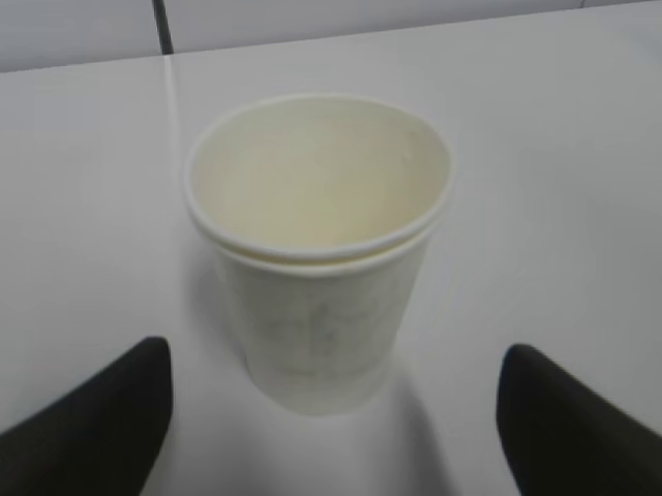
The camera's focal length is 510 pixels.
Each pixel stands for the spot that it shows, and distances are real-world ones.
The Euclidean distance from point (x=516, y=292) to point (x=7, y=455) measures 17.9 cm.
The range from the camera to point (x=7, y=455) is 7.2 cm.
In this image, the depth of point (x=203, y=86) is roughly 33.8 cm.
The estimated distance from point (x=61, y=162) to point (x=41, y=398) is 14.3 cm.
